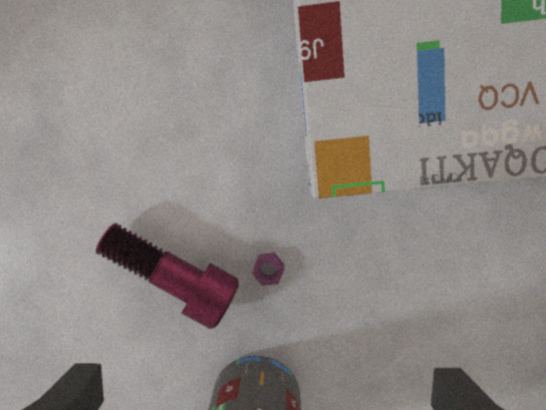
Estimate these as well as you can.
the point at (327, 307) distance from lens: 23.3 cm
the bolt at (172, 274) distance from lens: 20.5 cm
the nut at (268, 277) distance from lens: 22.5 cm
